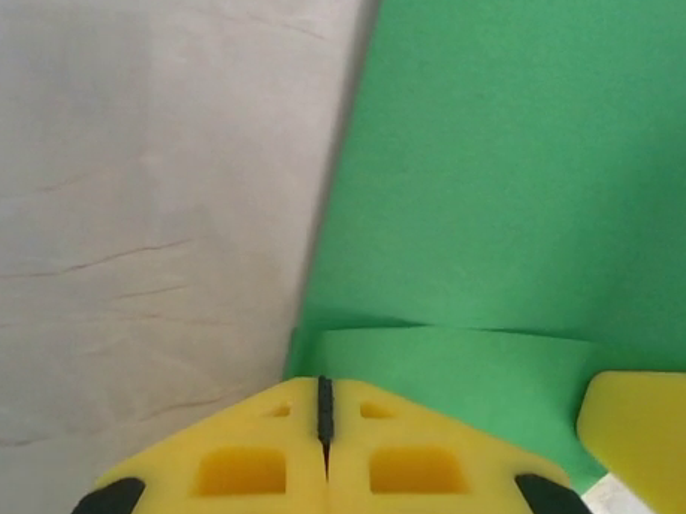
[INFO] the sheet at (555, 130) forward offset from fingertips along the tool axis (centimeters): 3.9
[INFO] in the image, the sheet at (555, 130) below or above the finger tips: above
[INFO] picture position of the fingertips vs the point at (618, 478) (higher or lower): higher
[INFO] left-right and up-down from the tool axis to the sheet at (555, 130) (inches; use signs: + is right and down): +1.8, -1.3
